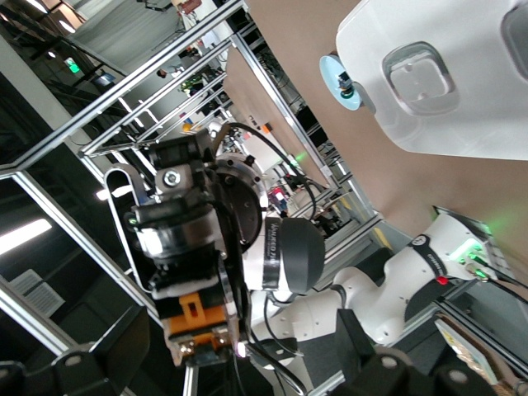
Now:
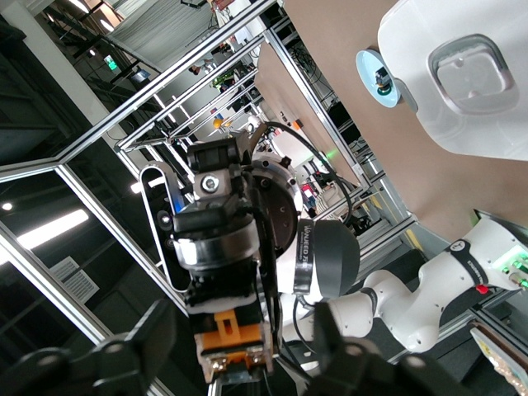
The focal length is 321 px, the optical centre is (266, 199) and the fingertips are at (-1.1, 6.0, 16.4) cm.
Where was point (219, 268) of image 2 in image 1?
[181, 254]
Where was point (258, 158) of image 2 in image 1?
[224, 158]
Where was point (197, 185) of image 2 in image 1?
[159, 180]
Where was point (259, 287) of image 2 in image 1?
[220, 269]
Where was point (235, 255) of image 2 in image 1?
[196, 241]
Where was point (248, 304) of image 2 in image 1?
[211, 286]
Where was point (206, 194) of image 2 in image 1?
[168, 188]
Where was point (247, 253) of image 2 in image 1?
[209, 239]
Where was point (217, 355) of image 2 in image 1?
[184, 338]
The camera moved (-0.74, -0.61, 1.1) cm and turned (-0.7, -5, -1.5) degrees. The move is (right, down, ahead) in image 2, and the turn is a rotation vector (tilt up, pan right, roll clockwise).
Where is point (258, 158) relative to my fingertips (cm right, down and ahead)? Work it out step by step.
In image 1: (224, 158)
Lens distortion: small
Corrected for the turn = (224, 158) rotated by (0.7, 5, 1.5) degrees = (253, 154)
Disparity in x = 253 - 258 = -5 px, too small to triangulate
Estimated depth ≈ 32.9 cm
Right of the camera = (x - centre x) × depth / focal length = (258 - 266) × 32.9 / 321 = -0.8 cm
Down from the camera = (y - centre y) × depth / focal length = (158 - 199) × 32.9 / 321 = -4.2 cm
From the fingertips = (right, down, depth) - fingertips = (-0.8, -4.2, 32.9) - (-1.1, 6.0, 16.4) = (0.3, -10.2, 16.5) cm
Between the fingers? no
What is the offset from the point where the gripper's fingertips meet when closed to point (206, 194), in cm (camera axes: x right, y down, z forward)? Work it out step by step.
In image 1: (168, 188)
Lens distortion: small, but the shift is too small to rely on once the turn is undone
Estimated depth ≈ 19.8 cm
Right of the camera = (x - centre x) × depth / focal length = (206 - 266) × 19.8 / 321 = -3.7 cm
Down from the camera = (y - centre y) × depth / focal length = (194 - 199) × 19.8 / 321 = -0.3 cm
From the fingertips = (right, down, depth) - fingertips = (-3.7, -0.3, 19.8) - (-1.1, 6.0, 16.4) = (-2.6, -6.3, 3.4) cm
Between the fingers? no
